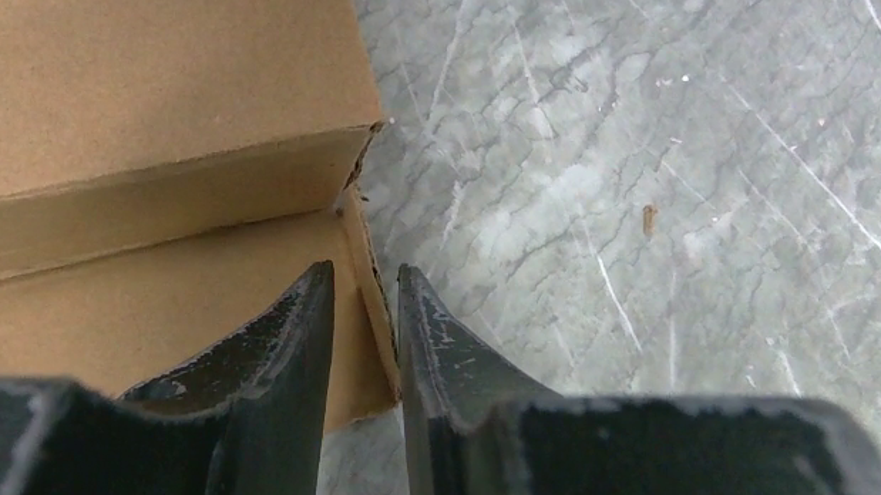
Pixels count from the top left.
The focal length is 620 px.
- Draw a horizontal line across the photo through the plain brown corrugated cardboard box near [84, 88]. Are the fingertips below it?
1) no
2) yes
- 2
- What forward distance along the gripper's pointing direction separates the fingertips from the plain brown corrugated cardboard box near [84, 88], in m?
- 0.006 m
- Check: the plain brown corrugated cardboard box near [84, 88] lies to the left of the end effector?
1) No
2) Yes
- 2
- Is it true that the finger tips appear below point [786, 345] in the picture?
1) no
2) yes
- 1
